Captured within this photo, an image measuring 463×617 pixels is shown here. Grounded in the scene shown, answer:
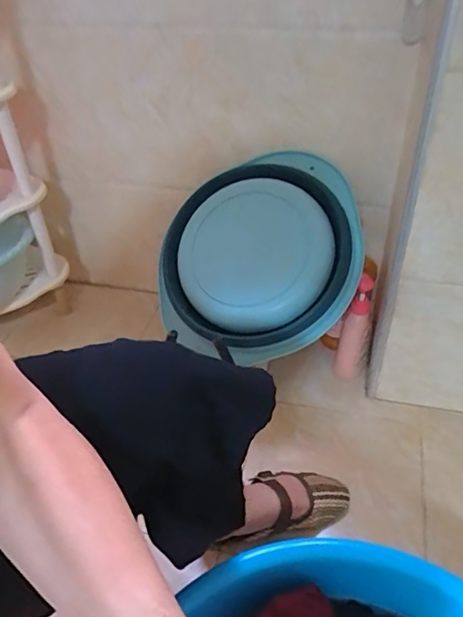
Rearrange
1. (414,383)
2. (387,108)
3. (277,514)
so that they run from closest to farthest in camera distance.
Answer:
(277,514) < (387,108) < (414,383)

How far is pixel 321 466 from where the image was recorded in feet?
2.696

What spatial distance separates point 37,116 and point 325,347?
75.8 centimetres

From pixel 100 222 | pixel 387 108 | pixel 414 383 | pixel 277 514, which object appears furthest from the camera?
pixel 100 222

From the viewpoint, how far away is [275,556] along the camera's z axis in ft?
1.837

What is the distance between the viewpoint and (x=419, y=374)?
2.866ft

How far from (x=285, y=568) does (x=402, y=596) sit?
0.137 m

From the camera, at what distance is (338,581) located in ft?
1.874

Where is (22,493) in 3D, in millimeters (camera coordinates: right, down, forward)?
(-120, 107, 283)

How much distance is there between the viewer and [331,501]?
75.0cm

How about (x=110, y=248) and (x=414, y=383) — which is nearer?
(x=414, y=383)

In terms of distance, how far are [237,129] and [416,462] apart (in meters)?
0.677

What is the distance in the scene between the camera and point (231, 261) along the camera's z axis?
0.875m

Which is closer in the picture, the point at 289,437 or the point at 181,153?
the point at 289,437

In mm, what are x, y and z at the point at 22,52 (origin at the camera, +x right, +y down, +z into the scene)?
(-391, -479, 926)

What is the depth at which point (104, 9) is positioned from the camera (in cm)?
84.1

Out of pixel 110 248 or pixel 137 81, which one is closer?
pixel 137 81

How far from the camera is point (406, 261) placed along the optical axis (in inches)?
29.26

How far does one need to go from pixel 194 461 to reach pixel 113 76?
2.566 feet

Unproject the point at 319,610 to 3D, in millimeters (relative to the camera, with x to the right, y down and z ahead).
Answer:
(94, 324, 516)

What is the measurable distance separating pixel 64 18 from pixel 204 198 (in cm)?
39.5

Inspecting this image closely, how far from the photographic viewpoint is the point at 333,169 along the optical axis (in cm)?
87.8

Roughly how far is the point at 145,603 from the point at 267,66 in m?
0.802
